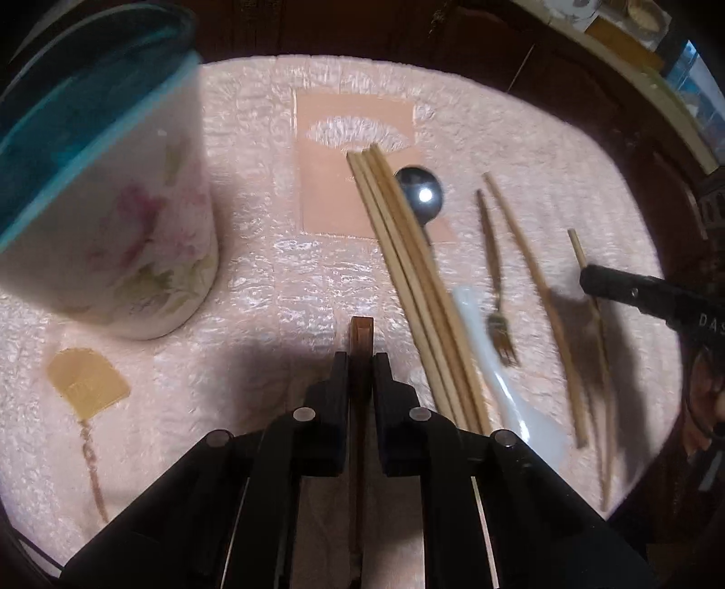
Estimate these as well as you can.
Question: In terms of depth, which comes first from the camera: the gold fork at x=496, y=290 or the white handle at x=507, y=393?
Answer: the white handle

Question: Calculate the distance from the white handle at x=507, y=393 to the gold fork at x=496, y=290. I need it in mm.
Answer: 67 mm

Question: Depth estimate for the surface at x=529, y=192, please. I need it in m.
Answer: 0.219 m

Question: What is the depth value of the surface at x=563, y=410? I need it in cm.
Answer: 14.3 cm

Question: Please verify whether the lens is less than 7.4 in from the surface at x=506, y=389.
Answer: yep

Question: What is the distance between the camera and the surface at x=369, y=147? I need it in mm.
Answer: 186 mm

